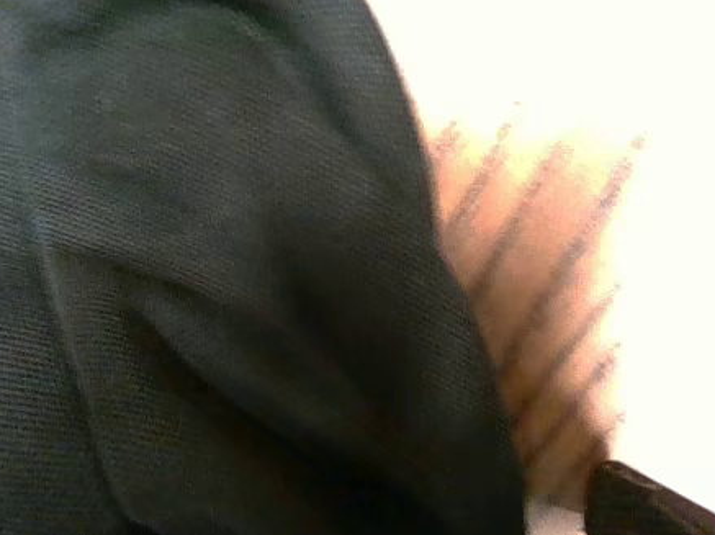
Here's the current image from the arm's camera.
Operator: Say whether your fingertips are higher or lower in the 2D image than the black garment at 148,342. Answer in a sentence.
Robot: In the 2D image, the fingertips appear lower than the black garment at 148,342.
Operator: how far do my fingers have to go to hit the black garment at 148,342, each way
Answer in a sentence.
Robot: Move the gripper 0.030m left, 0.027m up and 0.003m forward.
